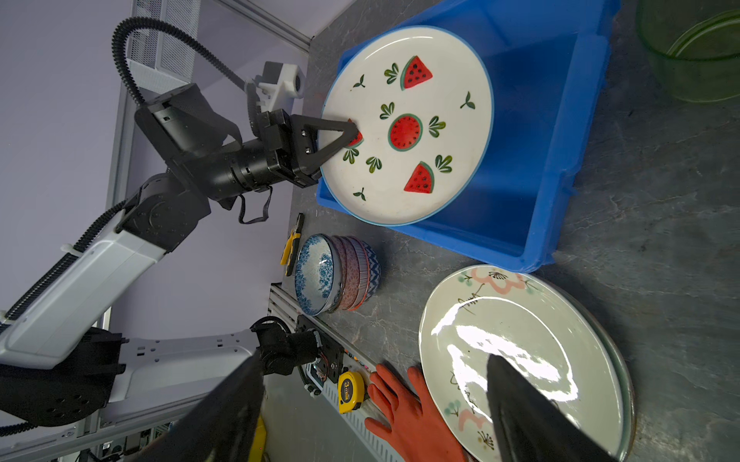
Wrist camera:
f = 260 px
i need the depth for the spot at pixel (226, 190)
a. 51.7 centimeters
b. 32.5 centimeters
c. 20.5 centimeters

b. 32.5 centimeters

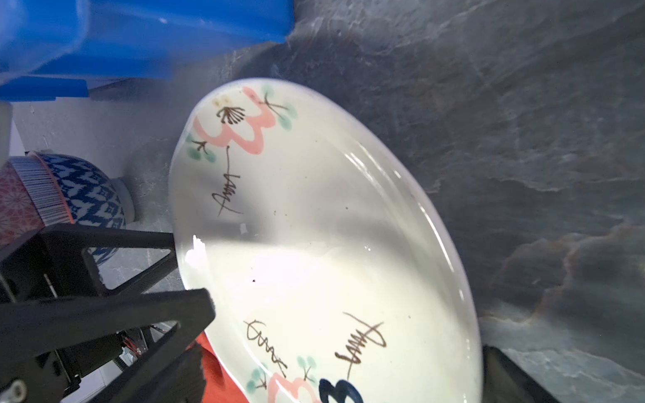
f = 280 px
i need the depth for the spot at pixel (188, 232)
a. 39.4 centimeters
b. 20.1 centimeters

b. 20.1 centimeters

